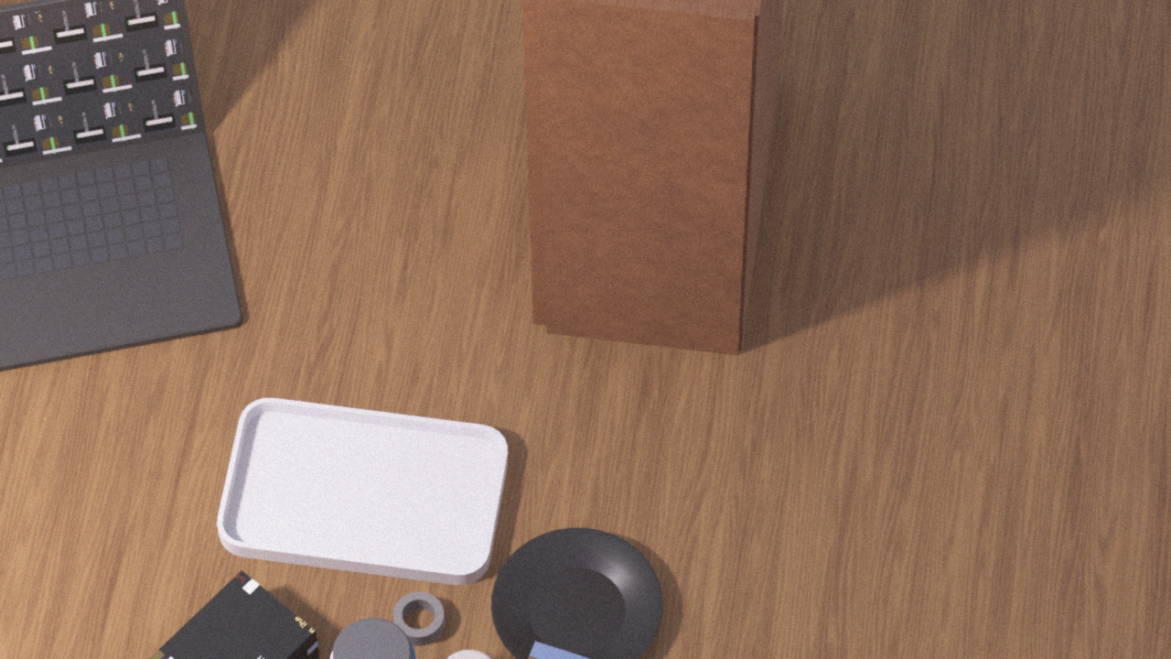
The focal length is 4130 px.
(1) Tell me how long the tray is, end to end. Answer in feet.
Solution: Around 0.9 ft long.
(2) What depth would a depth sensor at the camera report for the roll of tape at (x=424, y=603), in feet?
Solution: 13.1 ft.
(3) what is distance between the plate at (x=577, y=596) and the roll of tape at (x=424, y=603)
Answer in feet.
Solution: approx 0.5 ft
